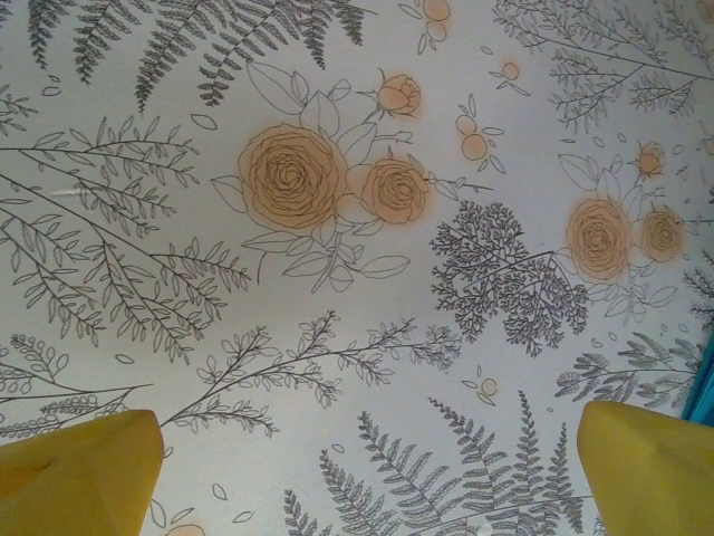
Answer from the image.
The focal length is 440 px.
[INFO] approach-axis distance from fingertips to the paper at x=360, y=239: 0.087 metres
